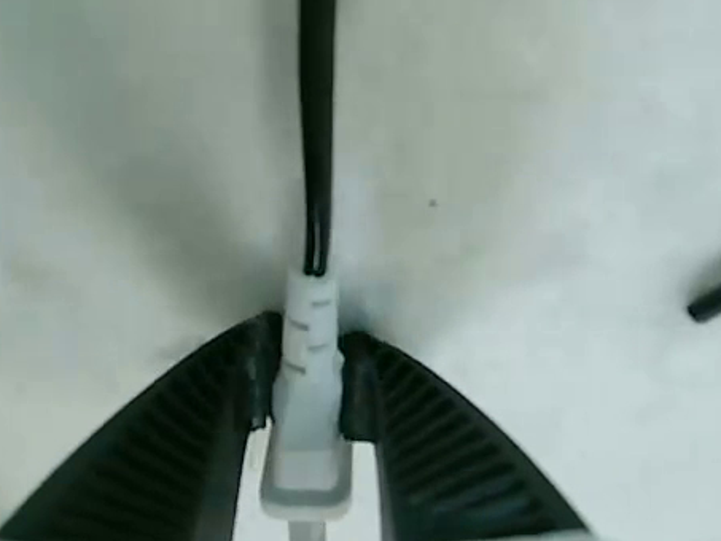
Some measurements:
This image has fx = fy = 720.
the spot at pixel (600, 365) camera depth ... 4.2 inches
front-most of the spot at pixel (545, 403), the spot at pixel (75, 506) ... the spot at pixel (75, 506)
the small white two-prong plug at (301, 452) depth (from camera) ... 4.6 inches
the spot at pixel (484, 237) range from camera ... 3.8 inches
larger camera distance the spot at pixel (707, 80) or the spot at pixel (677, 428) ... the spot at pixel (677, 428)
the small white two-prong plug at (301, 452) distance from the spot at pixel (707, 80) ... 3.1 inches
